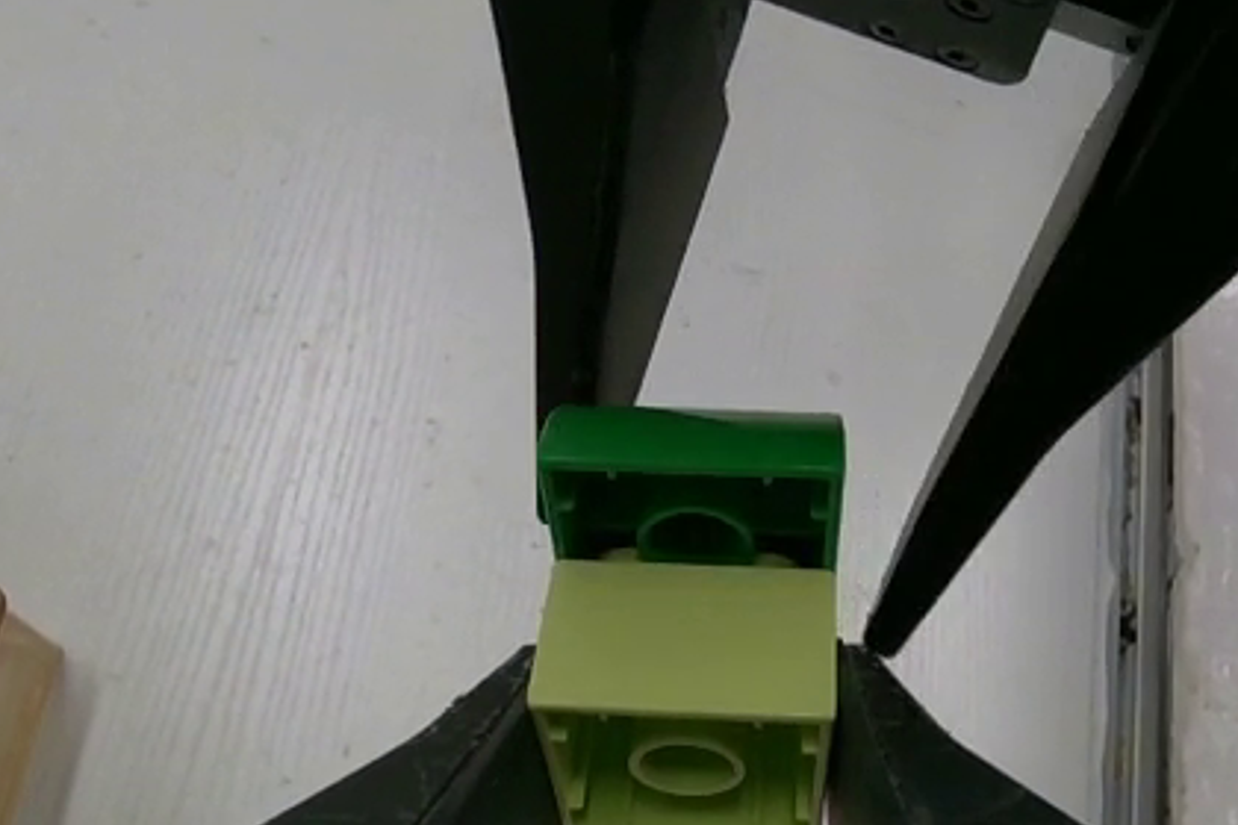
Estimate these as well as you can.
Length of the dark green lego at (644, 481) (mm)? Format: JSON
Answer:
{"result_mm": 32}
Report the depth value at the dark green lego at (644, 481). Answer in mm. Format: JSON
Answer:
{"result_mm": 125}
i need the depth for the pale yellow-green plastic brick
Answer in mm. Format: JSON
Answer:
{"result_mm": 120}
